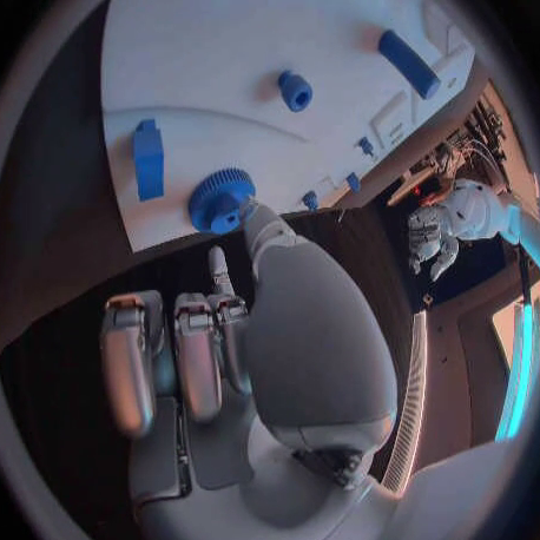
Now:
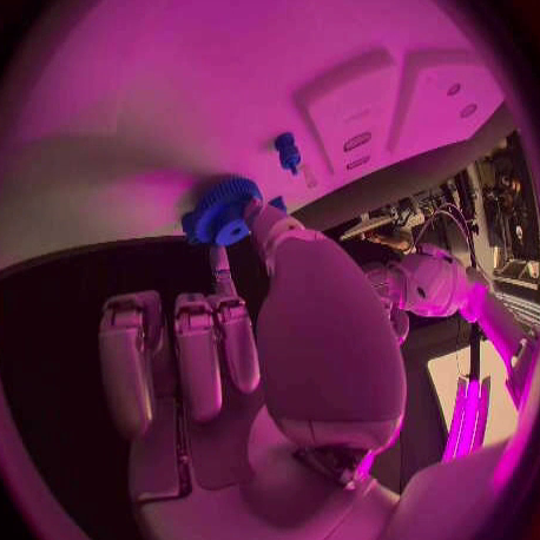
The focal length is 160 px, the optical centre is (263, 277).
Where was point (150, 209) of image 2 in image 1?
[295, 189]
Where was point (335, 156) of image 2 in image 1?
[385, 140]
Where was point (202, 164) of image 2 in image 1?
[328, 159]
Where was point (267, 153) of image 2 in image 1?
[354, 149]
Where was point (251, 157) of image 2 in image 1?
[347, 152]
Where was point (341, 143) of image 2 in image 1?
[387, 133]
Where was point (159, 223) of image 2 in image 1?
[293, 200]
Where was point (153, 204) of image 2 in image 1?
[298, 185]
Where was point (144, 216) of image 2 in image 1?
[289, 194]
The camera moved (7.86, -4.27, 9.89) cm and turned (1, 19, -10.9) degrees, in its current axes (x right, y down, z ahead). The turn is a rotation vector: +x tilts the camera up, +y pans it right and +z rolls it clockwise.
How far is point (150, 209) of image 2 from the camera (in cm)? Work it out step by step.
Match in image 1: (295, 189)
Lens distortion: too large to triangulate
Depth ≈ 9.8 cm
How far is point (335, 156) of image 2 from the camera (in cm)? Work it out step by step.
Match in image 1: (385, 140)
Lens distortion: too large to triangulate
Depth ≈ 10.6 cm
